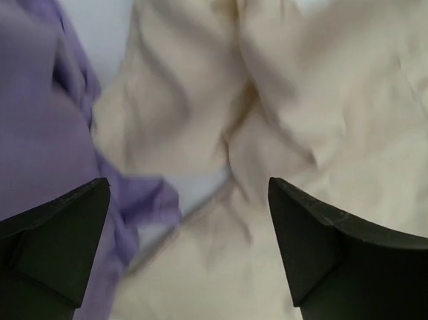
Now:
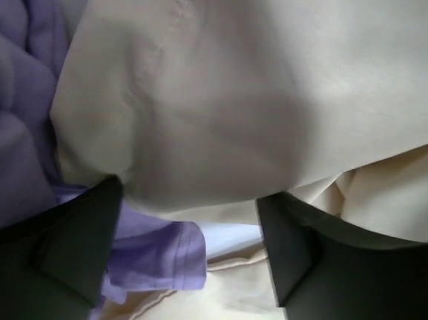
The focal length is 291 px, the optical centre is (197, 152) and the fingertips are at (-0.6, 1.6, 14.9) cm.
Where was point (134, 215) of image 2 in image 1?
[137, 182]
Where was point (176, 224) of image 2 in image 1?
[161, 184]
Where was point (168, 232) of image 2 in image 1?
[157, 190]
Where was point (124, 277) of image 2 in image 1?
[133, 219]
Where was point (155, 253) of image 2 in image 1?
[149, 201]
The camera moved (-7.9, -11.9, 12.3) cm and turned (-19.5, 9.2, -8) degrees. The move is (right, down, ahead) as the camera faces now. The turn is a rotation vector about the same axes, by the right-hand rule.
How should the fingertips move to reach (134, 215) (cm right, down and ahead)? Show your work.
Same point in image 1: (137, 182)
Lens distortion: small
Corrected for the turn = (137, 182) rotated by (19.5, -9.2, 8) degrees = (87, 68)
Parallax in y = 68 − 215 = -147 px
Pixels from centre = 68 − 152 = -84 px
Depth = (focal length × move down − pixels from centre × move ahead) ÷ parallax = (291 × (-11.9) − (-84) × 12.3) ÷ (-147) = (-3462.9 − (-1033.2)) ÷ (-147) = -2429.7 ÷ (-147) = 16.5 cm
Right of the camera = (x − centre x) × depth ÷ focal length = (134 − 197) × 16.5 ÷ 291 = -3.6 cm
Down from the camera = (y − centre y) × depth ÷ focal length = (215 − 152) × 16.5 ÷ 291 = 3.6 cm
From the fingertips = (right, down, depth) − fingertips = (-3.6, 3.6, 16.5) − (-0.6, 1.6, 14.9) = (-3.0, 2.0, 1.6) cm
Would the fingertips close on that exact spot? no
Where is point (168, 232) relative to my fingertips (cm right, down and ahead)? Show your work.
Same point in image 1: (157, 190)
Lens distortion: small
Corrected for the turn = (157, 190) rotated by (19.5, -9.2, 8) degrees = (108, 80)
Parallax in y = 80 − 232 = -152 px
Pixels from centre = 80 − 152 = -72 px
Depth = (focal length × move down − pixels from centre × move ahead) ÷ parallax = (291 × (-11.9) − (-72) × 12.3) ÷ (-152) = (-3462.9 − (-885.6)) ÷ (-152) = -2577.3 ÷ (-152) = 17.0 cm
Right of the camera = (x − centre x) × depth ÷ focal length = (168 − 197) × 17.0 ÷ 291 = -1.7 cm
Down from the camera = (y − centre y) × depth ÷ focal length = (232 − 152) × 17.0 ÷ 291 = 4.7 cm
From the fingertips = (right, down, depth) − fingertips = (-1.7, 4.7, 17.0) − (-0.6, 1.6, 14.9) = (-1.1, 3.1, 2.1) cm
Would the fingertips close on that exact spot? no
